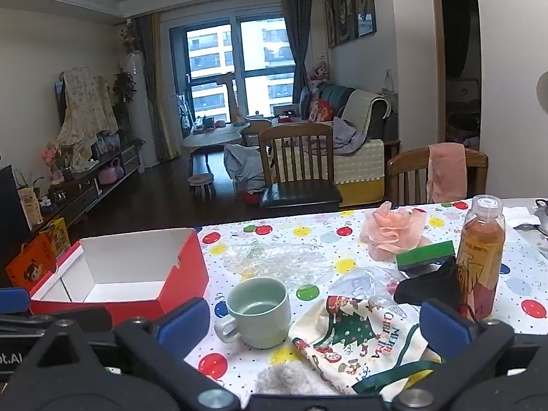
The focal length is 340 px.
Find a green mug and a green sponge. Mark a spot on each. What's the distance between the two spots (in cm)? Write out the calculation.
Green mug: pixel (255, 298), depth: about 49.2 cm
Green sponge: pixel (432, 253), depth: about 50.7 cm
Offset across the image: about 27.9 cm
Depth offset = 50.7 - 49.2 = 1.5 cm
Distance = sqrt(offset across the image^2 + depth offset^2) = sqrt(27.9^2 + 1.5^2) = 27.9 cm
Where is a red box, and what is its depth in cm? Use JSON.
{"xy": [146, 274], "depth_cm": 61.2}
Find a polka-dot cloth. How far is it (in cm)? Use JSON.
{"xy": [535, 296], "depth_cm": 48.1}
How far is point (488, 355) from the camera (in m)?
0.070
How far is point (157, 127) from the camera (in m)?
4.500
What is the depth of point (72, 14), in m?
2.572
